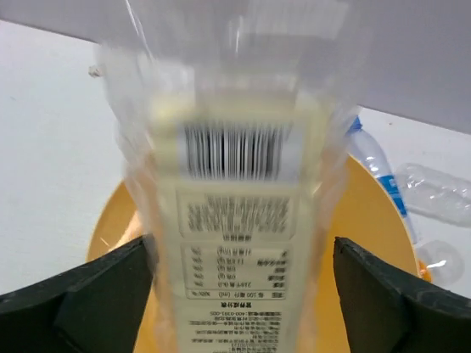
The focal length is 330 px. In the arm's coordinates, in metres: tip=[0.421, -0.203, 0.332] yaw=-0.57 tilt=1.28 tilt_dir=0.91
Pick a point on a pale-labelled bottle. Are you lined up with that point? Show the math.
Pale-labelled bottle: at (237, 170)
Spot straight below the gripper: (242, 244)
Error right in the picture ≈ -0.013 m
Error up in the picture ≈ 0.012 m
Picture right, in the arm's axes = (cos(yaw), sin(yaw)) = (cos(-0.57), sin(-0.57)) = (0.842, -0.540)
Picture up, in the arm's axes = (-sin(yaw), cos(yaw)) = (0.540, 0.842)
Move = error right × picture right + error up × picture up = -0.013 × (0.842, -0.540) + 0.012 × (0.540, 0.842) = (-0.004, 0.017) m
Target = tip + move = (0.421, -0.203) + (-0.004, 0.017) = (0.417, -0.186) m
Length of the move = √((-0.004)² + 0.017²) = 0.017 m
Lined up (within 0.02 m)? 0.017 < 0.02, so yes
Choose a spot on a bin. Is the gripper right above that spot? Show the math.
Bin: at (367, 204)
Spot straight below the gripper: (242, 244)
Error right in the picture ≈ 0.128 m
Error up in the picture ≈ 0.067 m
Picture right, in the arm's axes = (cos(yaw), sin(yaw)) = (cos(-0.57), sin(-0.57)) = (0.842, -0.540)
Picture up, in the arm's axes = (-sin(yaw), cos(yaw)) = (0.540, 0.842)
Move = error right × picture right + error up × picture up = 0.128 × (0.842, -0.540) + 0.067 × (0.540, 0.842) = (0.144, -0.013) m
Target = tip + move = (0.421, -0.203) + (0.144, -0.013) = (0.565, -0.216) m
Length of the move = √(0.144² + (-0.013)²) = 0.145 m
Lined up (within 0.02 m)? 0.145 ≥ 0.02, so no
